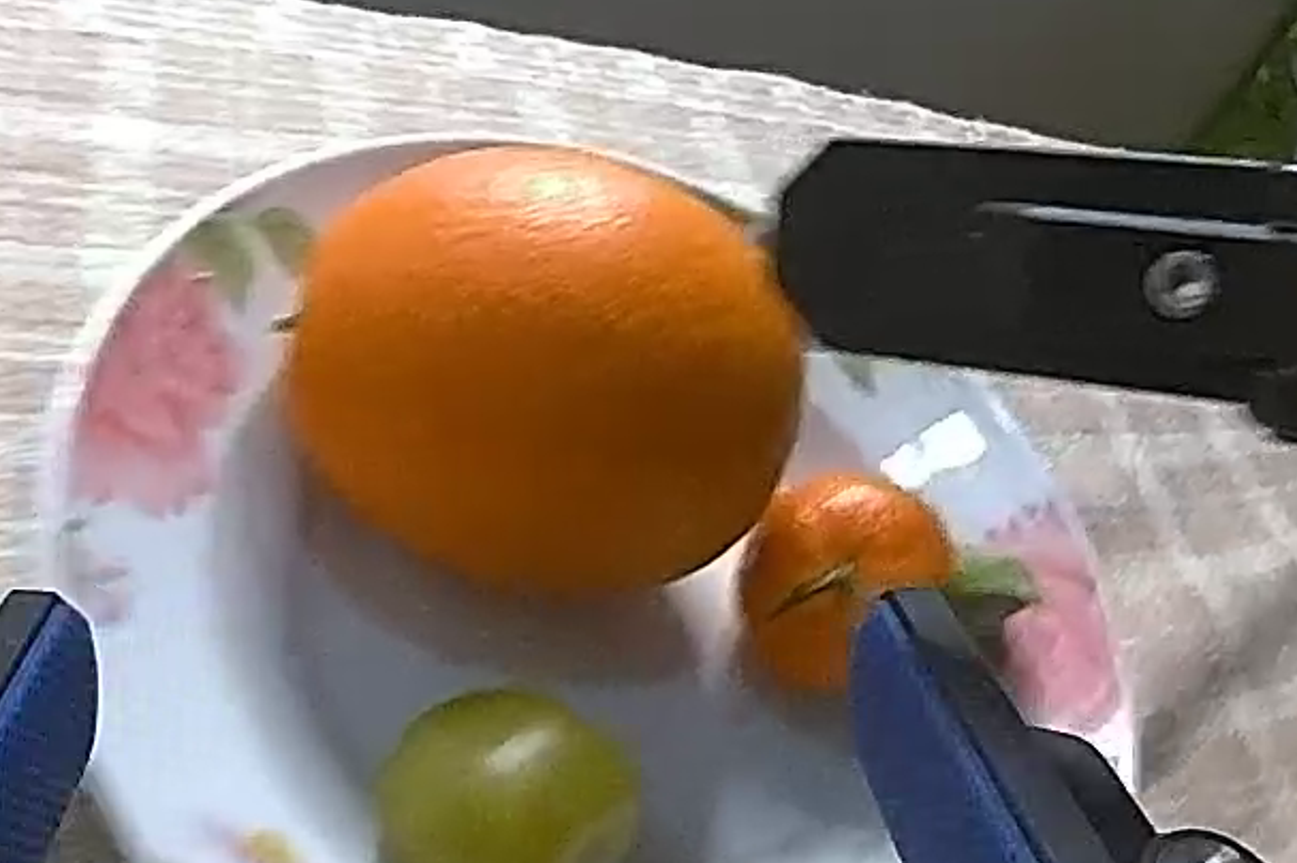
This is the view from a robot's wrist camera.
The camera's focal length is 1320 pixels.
Edge to edge, the large orange @ <545, 362> spans 0.073 m.
